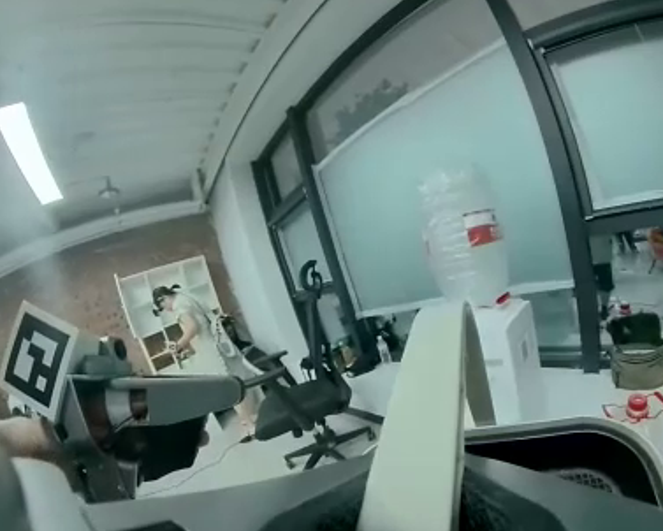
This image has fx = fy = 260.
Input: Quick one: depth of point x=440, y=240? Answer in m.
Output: In this image, the depth of point x=440, y=240 is roughly 0.757 meters.
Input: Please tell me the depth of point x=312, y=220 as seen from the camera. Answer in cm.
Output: In camera coordinates, point x=312, y=220 has a depth of 252.2 centimeters.
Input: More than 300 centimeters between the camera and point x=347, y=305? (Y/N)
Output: N
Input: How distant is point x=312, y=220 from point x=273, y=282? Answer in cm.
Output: The distance of point x=273, y=282 from point x=312, y=220 is about 90.8 centimeters.
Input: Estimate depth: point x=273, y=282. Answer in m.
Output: Point x=273, y=282 sits 3.045 meters from the camera.
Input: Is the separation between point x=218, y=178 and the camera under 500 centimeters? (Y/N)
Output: Y
